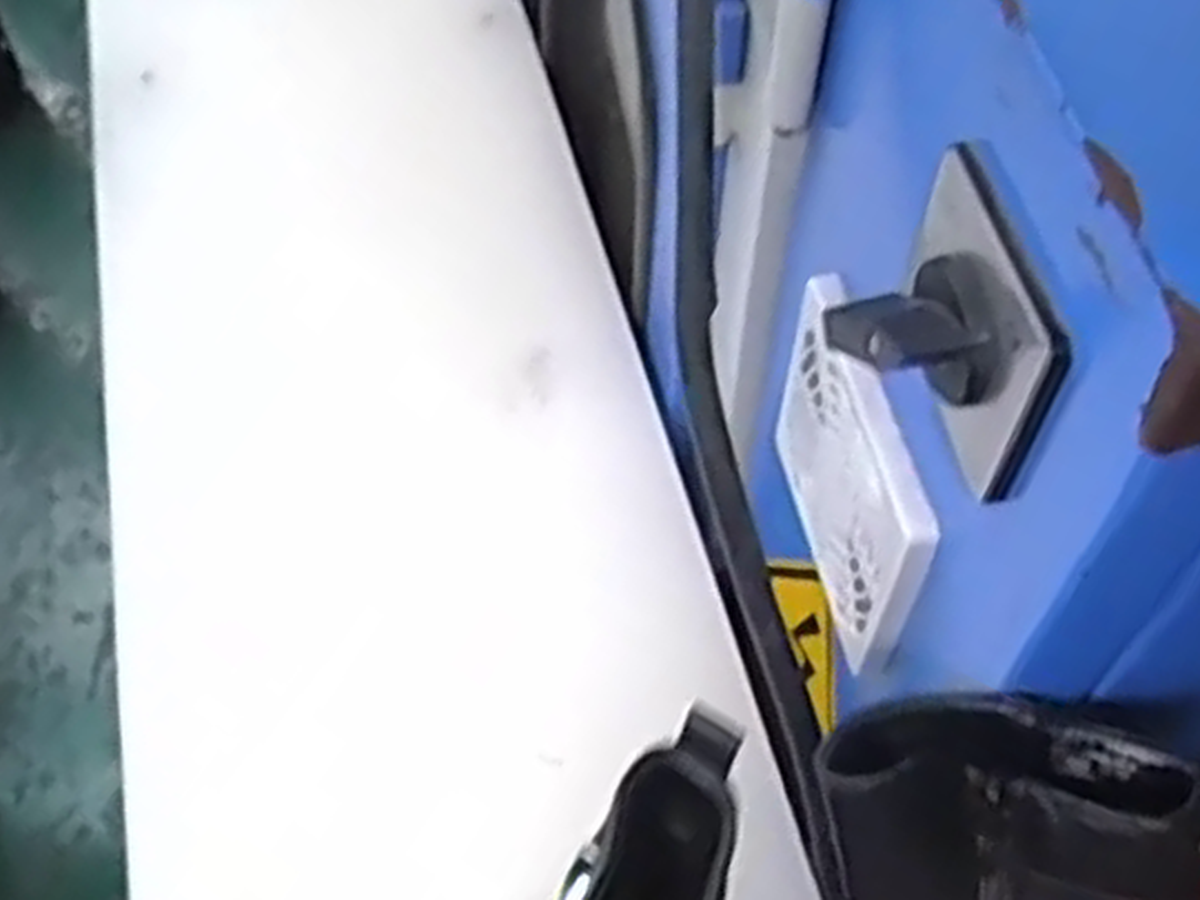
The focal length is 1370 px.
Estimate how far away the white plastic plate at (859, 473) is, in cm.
42.8
